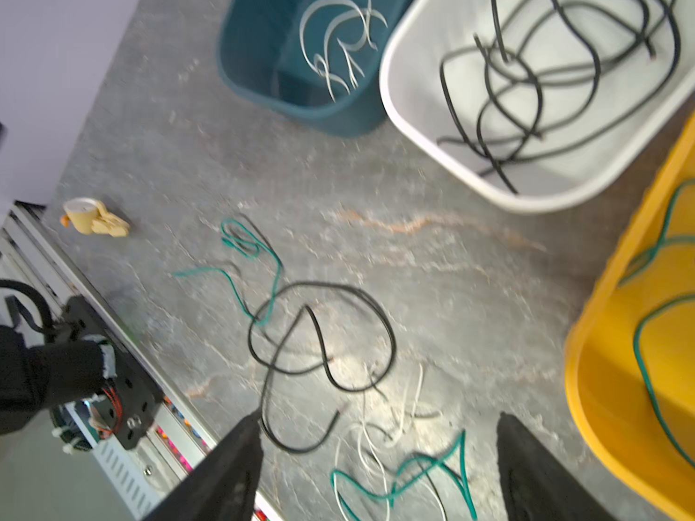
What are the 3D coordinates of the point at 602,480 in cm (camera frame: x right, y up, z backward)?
(16.7, -13.5, -19.4)

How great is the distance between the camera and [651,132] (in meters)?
0.144

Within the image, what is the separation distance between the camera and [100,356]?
38.6 cm

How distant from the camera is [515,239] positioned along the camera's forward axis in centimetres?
22.7

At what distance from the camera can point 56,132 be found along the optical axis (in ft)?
1.701

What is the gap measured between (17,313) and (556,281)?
0.608m

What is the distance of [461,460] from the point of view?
0.760 ft

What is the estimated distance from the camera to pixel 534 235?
22.1cm

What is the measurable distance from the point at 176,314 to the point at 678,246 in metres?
0.449

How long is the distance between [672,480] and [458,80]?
0.278 metres

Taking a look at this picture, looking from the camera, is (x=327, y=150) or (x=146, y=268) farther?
(x=146, y=268)

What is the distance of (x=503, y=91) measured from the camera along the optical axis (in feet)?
0.761

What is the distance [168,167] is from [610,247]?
0.455 meters

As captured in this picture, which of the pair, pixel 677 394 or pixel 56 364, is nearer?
pixel 677 394

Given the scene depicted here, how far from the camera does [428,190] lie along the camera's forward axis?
0.850 feet

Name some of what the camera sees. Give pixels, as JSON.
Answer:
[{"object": "green cable", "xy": [636, 342]}]

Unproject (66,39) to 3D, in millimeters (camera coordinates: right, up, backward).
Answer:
(-386, 287, -470)
